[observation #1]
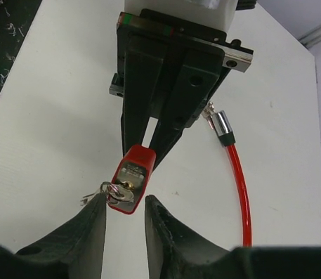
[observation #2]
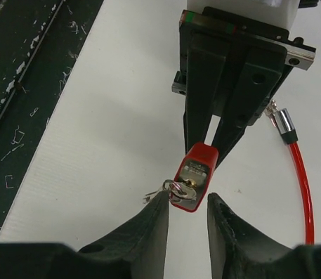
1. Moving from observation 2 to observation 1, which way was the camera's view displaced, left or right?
right
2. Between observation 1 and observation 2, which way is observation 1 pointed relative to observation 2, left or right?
right
